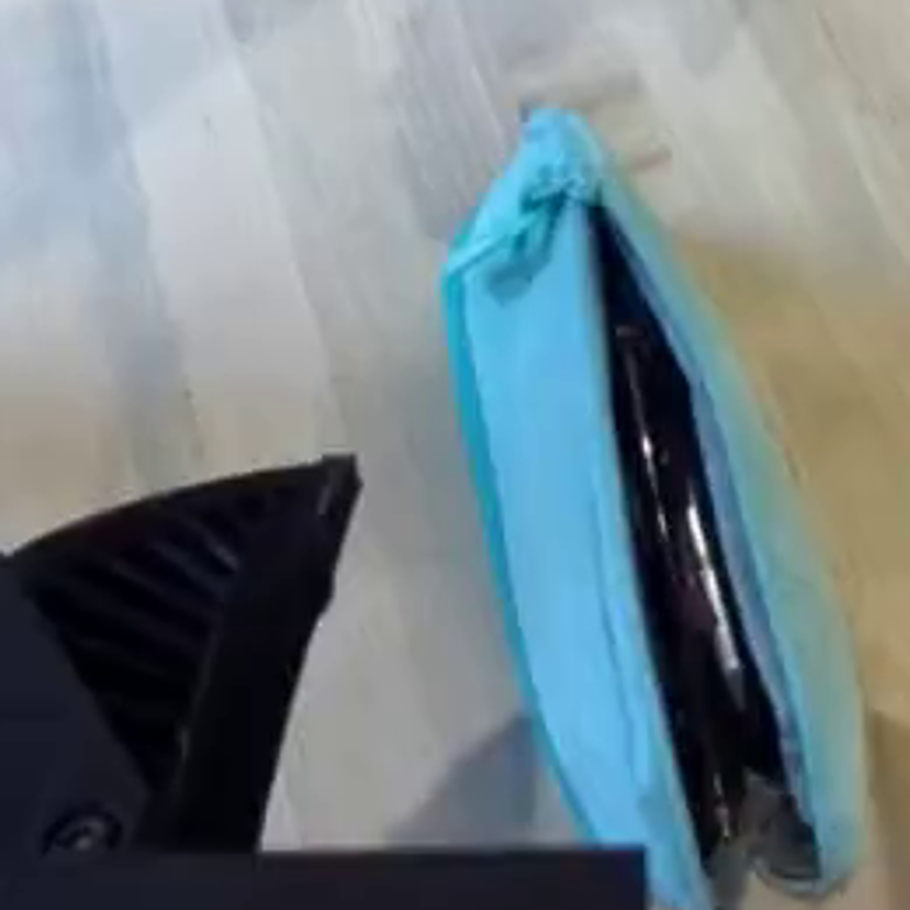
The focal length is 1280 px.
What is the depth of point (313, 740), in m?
0.385
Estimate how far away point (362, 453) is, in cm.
41.9
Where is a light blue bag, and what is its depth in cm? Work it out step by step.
Pixel: (526, 334)
Edges: (508, 165), (759, 870)
Apparent span = sqrt((759 - 508)**2 + (870 - 165)**2) = 748 px
Actual span ~ 21.2 cm
Depth = focal length * actual span / apparent span = 1280 * 21.2 / 748 = 36.3 cm
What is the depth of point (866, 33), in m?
0.480
